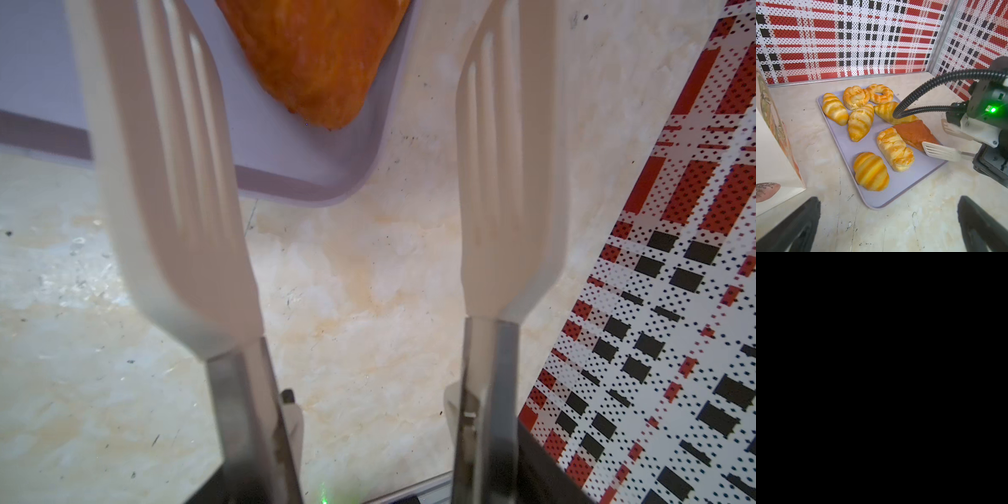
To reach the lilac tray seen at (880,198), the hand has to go left.
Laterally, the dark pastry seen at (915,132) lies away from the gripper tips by 7.7 cm right.
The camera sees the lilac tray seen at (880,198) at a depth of 29.9 cm.
